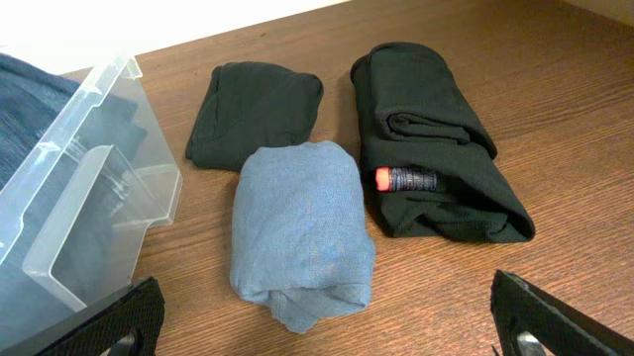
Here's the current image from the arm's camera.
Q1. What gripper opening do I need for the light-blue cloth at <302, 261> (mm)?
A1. approx. 89 millimetres

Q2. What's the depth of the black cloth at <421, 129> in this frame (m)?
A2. approx. 0.259 metres

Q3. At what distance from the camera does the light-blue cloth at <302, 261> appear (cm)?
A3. approx. 18.3 centimetres

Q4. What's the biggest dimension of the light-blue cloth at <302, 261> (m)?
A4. approx. 0.126 metres

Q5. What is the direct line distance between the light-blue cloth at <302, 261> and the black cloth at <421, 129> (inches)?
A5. approx. 5.8 inches

